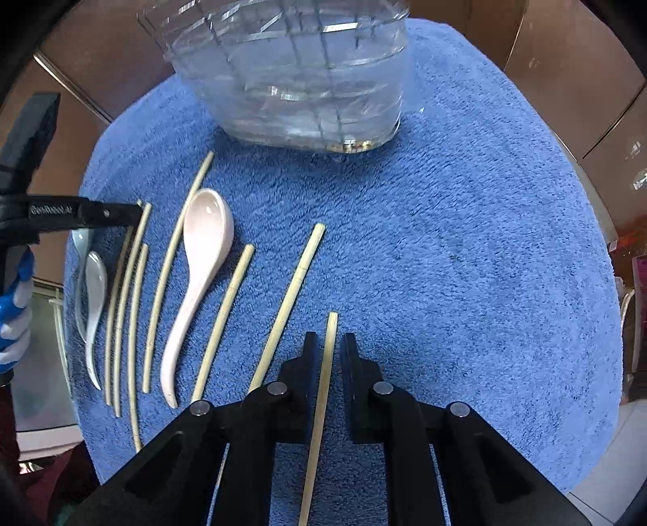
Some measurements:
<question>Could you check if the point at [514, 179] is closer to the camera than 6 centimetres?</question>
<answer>no</answer>
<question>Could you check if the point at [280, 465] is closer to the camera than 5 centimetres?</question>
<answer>no</answer>
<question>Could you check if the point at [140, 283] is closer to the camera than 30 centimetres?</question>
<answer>yes</answer>
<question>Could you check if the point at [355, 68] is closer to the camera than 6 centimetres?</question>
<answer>no</answer>
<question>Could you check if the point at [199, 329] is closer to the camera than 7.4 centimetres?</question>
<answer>no</answer>
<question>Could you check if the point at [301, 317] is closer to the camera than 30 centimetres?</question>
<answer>yes</answer>
